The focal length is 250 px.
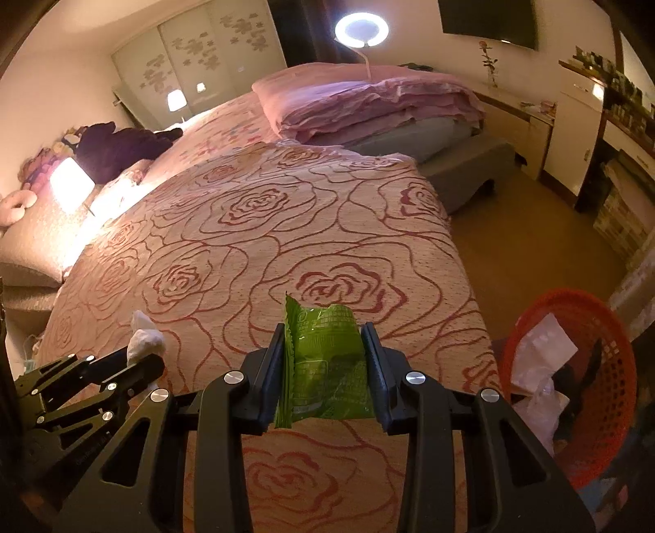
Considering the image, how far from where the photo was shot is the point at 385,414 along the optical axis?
0.066 meters

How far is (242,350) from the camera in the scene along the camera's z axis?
0.537 feet

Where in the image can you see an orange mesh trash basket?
[606, 409]

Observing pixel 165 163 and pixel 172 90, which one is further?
pixel 172 90

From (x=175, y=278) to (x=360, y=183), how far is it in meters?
0.217

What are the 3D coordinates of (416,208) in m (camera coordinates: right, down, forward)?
(0.084, -0.057, 0.217)

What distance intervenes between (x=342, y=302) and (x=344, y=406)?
0.089 m

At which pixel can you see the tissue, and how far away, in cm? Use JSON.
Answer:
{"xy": [143, 339], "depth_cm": 14.0}

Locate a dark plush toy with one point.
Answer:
(118, 147)

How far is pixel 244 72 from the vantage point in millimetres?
2613

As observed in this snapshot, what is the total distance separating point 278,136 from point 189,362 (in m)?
0.754

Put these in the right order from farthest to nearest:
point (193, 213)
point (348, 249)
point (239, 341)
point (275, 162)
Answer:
point (275, 162) → point (193, 213) → point (348, 249) → point (239, 341)

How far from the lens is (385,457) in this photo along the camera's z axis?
10.7 centimetres

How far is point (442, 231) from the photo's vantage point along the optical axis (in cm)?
19.9

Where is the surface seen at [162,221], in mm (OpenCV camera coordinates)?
(-231, -69, 301)

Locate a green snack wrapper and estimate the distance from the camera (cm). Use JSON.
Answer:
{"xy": [325, 360], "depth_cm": 9.4}

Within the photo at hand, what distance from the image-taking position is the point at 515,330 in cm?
17.3

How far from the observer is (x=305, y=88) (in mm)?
760

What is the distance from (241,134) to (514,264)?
124.2cm

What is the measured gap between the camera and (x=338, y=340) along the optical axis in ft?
0.320

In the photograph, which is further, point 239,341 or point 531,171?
point 531,171
